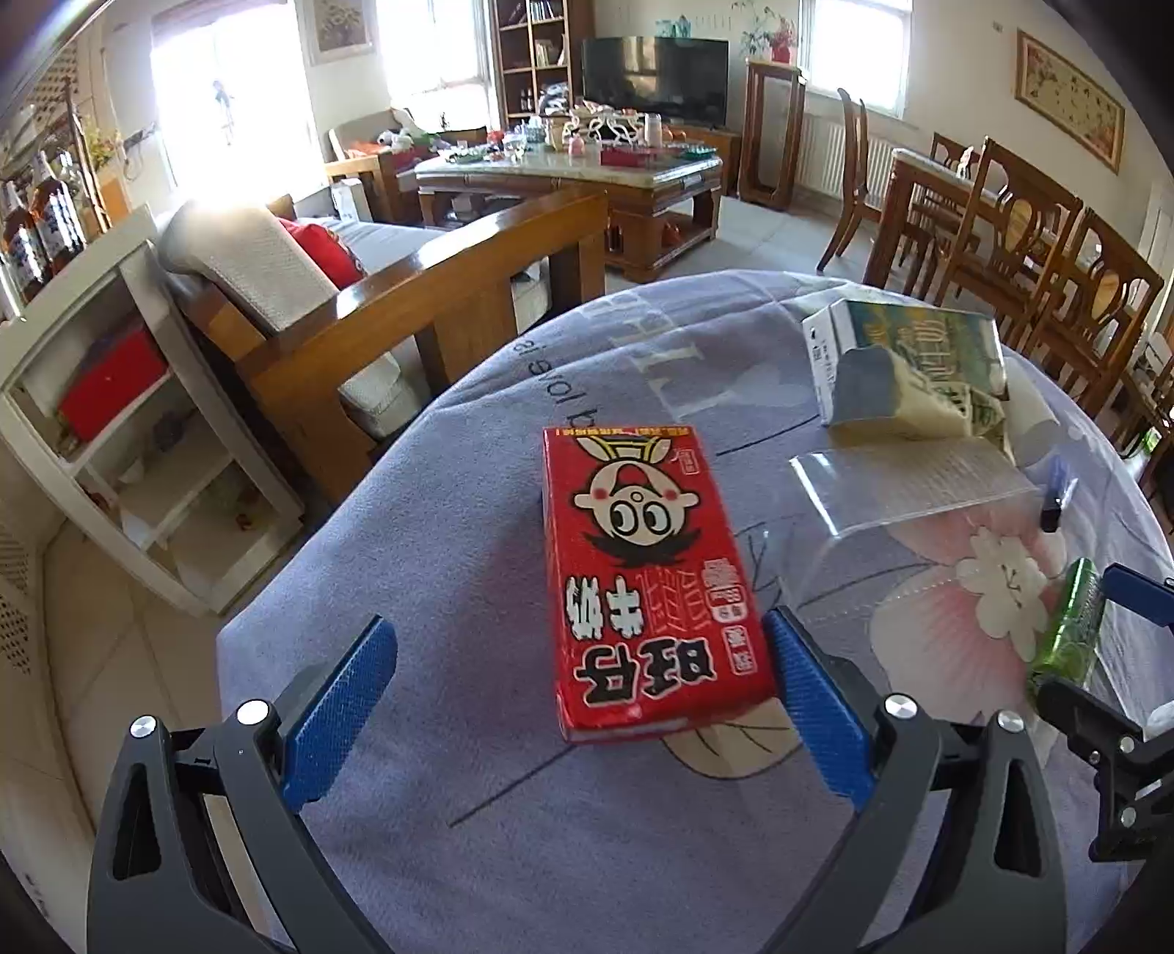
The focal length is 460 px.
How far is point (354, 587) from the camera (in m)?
0.14
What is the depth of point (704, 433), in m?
0.18
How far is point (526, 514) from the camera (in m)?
0.15
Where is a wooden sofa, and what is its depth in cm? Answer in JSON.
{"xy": [410, 309], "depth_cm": 66.5}
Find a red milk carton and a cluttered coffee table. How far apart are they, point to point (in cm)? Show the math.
Red milk carton: at (647, 573), depth ≈ 10.4 cm
Cluttered coffee table: at (573, 175), depth ≈ 143.0 cm
Offset across the image ≈ 122.4 cm
Depth offset = 143.0 − 10.4 = 132.6 cm
Straight-line distance = √(offset across the image² + depth offset²) = √(122.4² + 132.6²) = 180.5 cm
